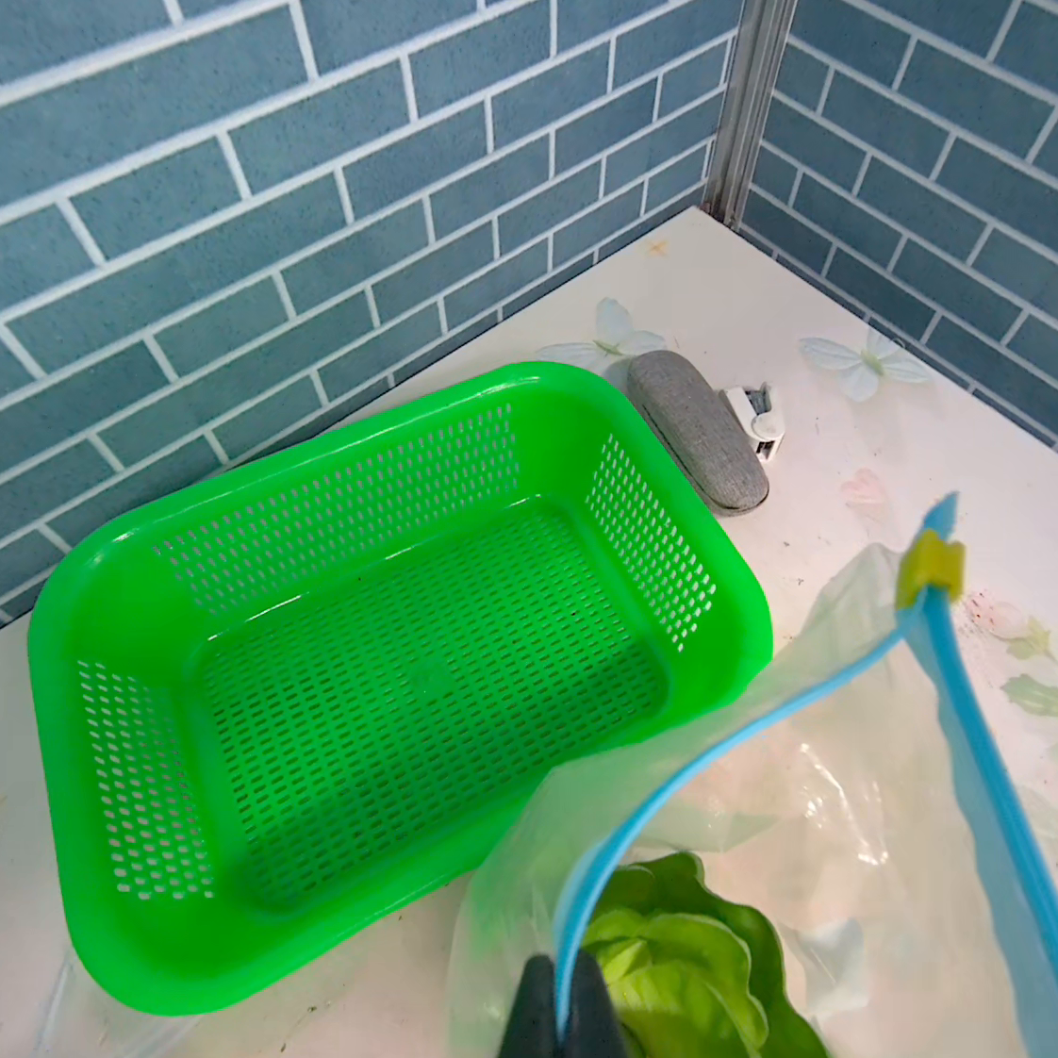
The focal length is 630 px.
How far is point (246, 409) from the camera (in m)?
0.477
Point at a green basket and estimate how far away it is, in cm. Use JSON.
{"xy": [452, 599], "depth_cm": 45.3}
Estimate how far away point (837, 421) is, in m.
0.542
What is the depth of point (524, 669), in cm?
43.3
